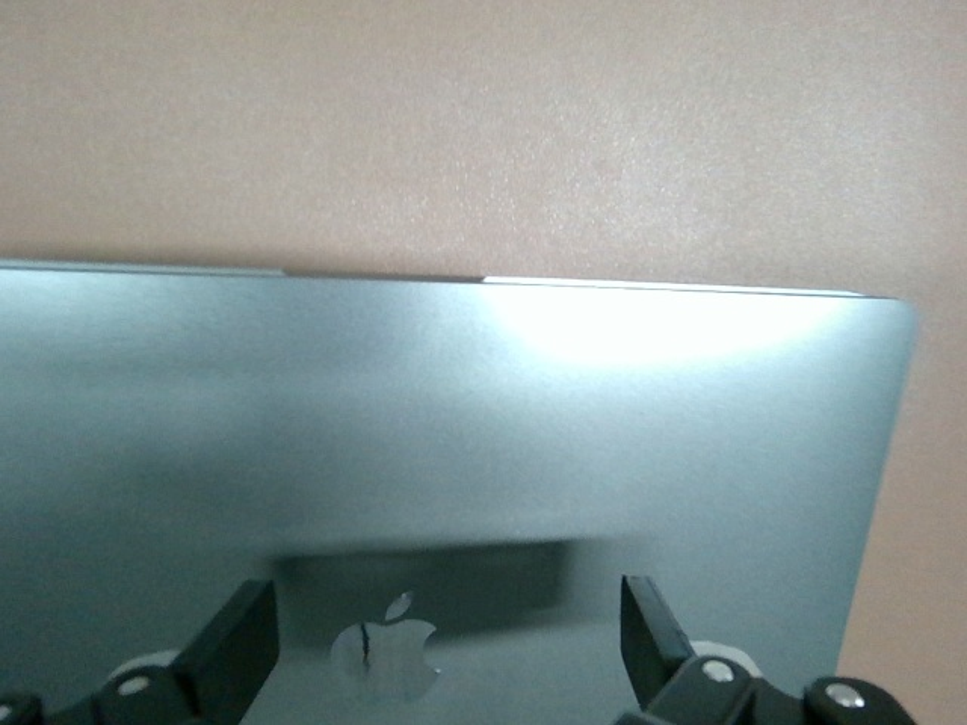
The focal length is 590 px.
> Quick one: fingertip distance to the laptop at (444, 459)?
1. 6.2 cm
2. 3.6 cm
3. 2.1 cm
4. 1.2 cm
2
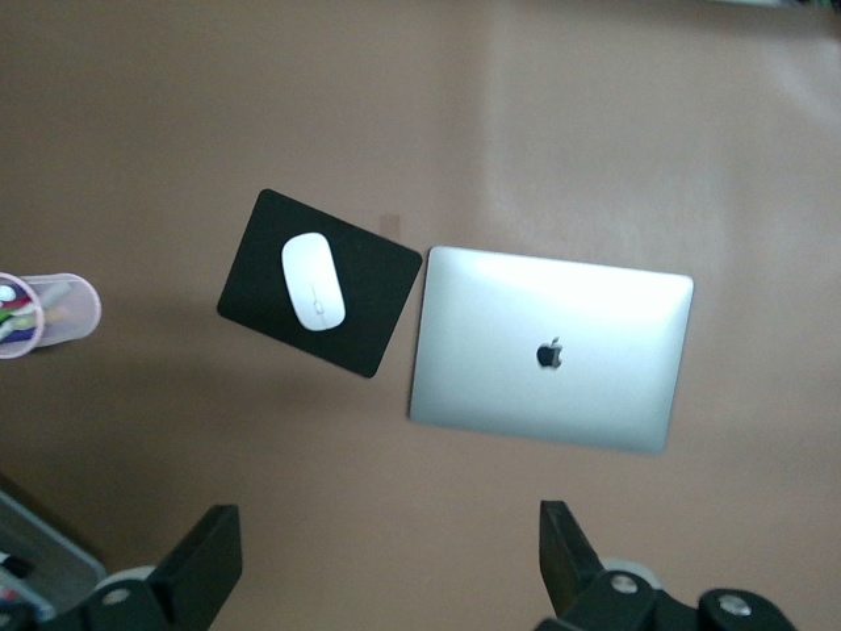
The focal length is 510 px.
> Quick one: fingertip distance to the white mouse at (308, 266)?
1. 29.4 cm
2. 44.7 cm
2
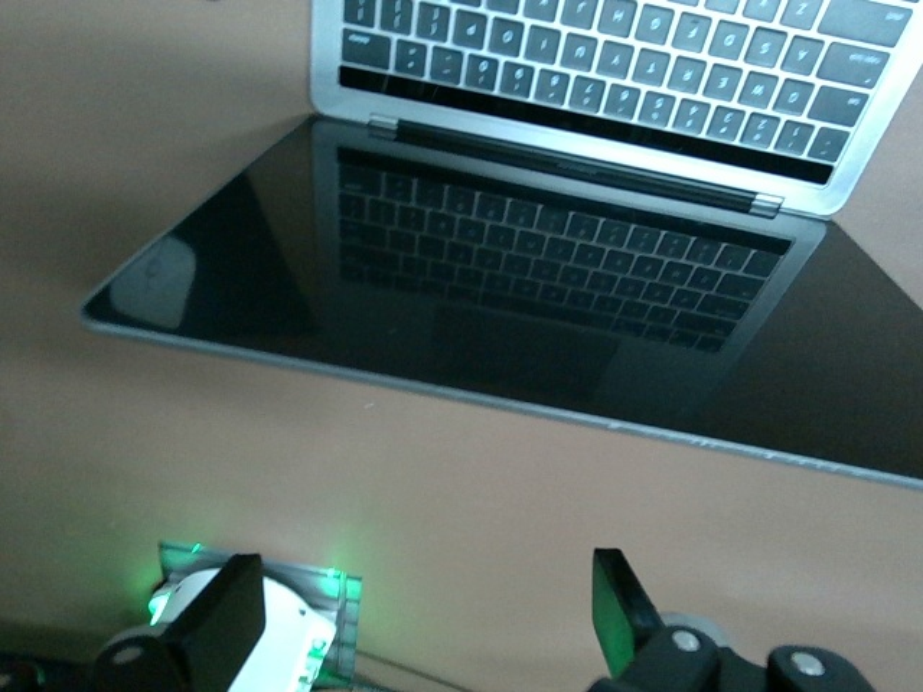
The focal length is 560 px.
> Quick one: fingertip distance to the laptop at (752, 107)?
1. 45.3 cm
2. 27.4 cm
2
